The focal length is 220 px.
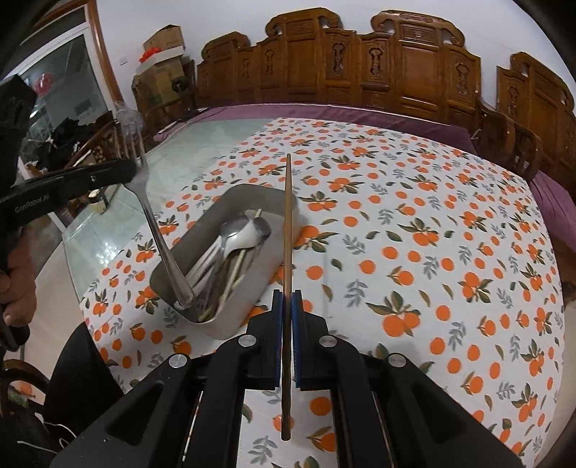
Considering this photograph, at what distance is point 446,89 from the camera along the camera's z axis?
0.70m

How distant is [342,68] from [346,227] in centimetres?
118.2

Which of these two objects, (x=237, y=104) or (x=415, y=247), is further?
(x=237, y=104)

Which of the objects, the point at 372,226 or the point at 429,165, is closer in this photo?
the point at 372,226

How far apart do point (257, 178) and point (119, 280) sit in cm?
34.2

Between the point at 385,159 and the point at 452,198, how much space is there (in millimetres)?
173

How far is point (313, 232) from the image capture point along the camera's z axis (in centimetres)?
32.0

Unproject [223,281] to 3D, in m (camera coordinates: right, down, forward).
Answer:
(-0.083, 0.051, 0.283)

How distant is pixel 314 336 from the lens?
8.5cm

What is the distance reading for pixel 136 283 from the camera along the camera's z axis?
12.09 inches

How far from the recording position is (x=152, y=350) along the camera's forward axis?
22.9 cm

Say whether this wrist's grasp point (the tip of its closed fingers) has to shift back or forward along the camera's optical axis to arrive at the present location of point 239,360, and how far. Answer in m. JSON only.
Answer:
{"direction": "back", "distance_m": 0.061}

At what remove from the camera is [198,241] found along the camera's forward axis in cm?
30.5

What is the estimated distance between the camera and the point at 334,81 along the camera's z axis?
1.02m

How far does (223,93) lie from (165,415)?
1.95m

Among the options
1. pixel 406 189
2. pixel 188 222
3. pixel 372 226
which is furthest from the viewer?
pixel 188 222

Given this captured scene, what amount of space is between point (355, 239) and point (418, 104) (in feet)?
3.54

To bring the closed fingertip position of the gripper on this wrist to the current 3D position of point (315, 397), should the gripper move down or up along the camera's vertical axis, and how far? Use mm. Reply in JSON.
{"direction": "down", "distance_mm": 116}

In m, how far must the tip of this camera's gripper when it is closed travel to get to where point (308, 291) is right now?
0.14

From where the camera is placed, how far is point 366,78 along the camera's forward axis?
914mm

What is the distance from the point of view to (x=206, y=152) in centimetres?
60.6

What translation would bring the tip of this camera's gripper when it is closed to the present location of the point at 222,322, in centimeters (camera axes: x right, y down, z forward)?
(-6.6, 4.4, 8.0)

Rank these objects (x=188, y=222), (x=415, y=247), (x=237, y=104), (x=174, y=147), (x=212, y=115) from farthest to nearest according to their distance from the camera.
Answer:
(x=237, y=104) > (x=212, y=115) > (x=174, y=147) > (x=188, y=222) > (x=415, y=247)

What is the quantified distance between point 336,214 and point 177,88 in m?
1.82

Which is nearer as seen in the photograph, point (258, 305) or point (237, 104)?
point (258, 305)

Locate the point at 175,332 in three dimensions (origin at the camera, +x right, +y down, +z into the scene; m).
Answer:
(-0.144, 0.116, 0.245)

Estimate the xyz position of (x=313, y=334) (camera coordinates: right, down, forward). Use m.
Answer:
(0.011, 0.038, 0.086)
